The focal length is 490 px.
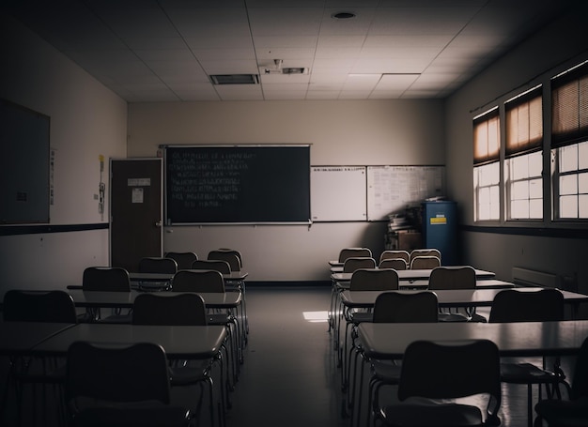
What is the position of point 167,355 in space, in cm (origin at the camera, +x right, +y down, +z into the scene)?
(-48, 54, 187)

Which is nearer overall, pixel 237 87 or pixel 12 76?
pixel 12 76

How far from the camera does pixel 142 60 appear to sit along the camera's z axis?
252 inches

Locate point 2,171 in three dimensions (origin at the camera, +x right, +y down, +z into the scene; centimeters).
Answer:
(-287, -42, 484)

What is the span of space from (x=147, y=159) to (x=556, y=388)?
7096 millimetres

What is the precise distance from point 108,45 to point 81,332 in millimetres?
4536

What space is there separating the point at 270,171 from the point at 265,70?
2050mm

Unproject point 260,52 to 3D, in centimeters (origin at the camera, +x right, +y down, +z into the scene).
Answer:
(-41, -201, 611)

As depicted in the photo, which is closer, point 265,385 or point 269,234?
point 265,385

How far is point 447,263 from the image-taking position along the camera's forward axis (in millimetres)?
7723

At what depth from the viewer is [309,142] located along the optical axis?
8508 mm

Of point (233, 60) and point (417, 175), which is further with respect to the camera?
point (417, 175)

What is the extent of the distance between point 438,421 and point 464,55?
554 cm

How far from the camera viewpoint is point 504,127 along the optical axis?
6.38 metres

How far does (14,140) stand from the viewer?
199 inches

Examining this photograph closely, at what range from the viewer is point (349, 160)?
8484mm

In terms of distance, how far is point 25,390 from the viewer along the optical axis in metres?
3.24

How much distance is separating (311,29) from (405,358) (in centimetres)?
443

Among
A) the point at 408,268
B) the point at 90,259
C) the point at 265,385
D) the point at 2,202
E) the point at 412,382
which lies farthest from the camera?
the point at 90,259

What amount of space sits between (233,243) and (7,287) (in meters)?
4.00

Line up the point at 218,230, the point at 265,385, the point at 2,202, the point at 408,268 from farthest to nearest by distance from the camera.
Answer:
the point at 218,230 > the point at 408,268 > the point at 2,202 > the point at 265,385

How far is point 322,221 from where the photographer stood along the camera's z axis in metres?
8.48

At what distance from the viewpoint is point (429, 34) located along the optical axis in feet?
18.2
